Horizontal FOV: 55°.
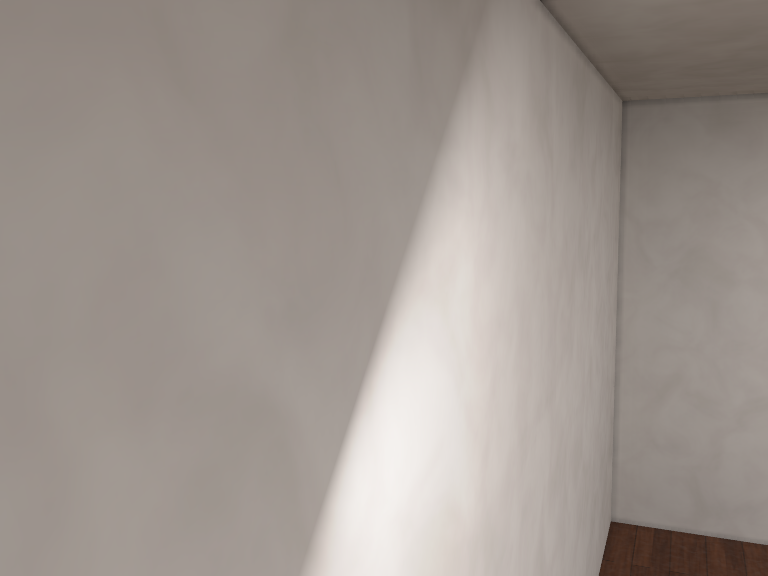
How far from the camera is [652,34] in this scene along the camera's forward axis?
2878 millimetres

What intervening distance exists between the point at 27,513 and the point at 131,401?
129mm

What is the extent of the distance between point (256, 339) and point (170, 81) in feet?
0.989

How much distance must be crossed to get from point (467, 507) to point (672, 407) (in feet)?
13.712

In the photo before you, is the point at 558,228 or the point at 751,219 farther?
the point at 751,219

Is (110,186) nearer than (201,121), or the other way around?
(110,186)

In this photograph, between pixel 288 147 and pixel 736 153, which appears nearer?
pixel 288 147

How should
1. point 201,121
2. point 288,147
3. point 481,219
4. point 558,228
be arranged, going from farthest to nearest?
point 558,228 > point 481,219 > point 288,147 > point 201,121

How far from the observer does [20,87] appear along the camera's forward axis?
1.743 feet

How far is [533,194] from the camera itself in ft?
7.640

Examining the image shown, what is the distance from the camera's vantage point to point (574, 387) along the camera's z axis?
3.420 meters

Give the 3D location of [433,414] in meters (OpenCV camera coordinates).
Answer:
(0.099, 0.253, 1.459)

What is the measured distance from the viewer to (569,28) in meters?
2.739

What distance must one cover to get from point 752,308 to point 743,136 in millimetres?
1193

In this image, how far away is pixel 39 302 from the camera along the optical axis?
554 millimetres

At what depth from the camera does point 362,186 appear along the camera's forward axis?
1.098m

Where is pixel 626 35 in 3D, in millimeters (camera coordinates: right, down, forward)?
(960, -999, 2889)

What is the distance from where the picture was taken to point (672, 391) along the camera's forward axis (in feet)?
17.698

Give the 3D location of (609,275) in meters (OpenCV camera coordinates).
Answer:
(1.494, -0.083, 4.836)

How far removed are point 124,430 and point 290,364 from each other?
0.966 feet

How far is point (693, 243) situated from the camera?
520.3 centimetres

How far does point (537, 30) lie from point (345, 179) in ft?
4.940

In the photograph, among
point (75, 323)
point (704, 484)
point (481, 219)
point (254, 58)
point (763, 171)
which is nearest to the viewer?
point (75, 323)
